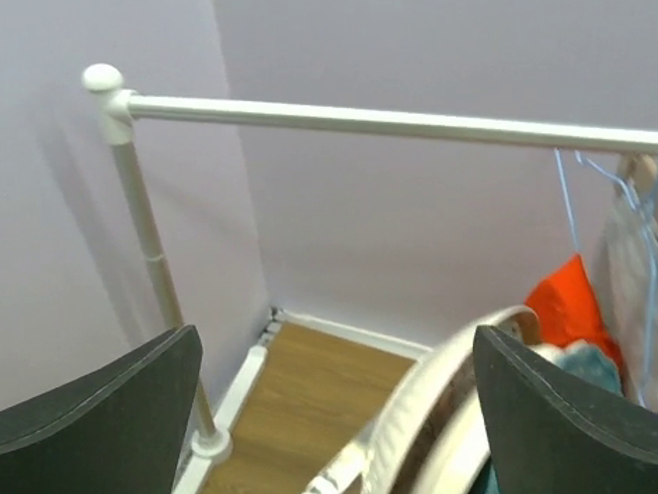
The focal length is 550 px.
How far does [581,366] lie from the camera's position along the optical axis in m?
0.320

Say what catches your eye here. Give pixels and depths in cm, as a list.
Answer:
- white-rimmed plate [428, 466]: 27.2 cm

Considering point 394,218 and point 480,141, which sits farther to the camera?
point 394,218

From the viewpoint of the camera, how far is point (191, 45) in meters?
0.695

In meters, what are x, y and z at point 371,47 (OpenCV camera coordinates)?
(0.052, -0.243, 0.675)

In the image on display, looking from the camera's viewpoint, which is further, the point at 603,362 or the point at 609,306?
the point at 609,306

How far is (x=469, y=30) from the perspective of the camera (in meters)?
0.615

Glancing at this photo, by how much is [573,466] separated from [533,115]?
63.1 centimetres

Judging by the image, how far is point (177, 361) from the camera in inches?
5.11

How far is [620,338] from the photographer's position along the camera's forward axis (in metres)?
0.509

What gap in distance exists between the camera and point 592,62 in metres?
0.583

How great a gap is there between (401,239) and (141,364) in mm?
742

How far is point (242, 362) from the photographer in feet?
3.286

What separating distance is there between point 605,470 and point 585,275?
1.814ft

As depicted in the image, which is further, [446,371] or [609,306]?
[609,306]

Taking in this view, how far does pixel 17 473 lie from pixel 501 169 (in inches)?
27.37

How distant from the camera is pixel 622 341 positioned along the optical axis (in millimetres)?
505

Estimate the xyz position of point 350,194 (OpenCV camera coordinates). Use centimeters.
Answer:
(3.2, -7.8, 82.8)
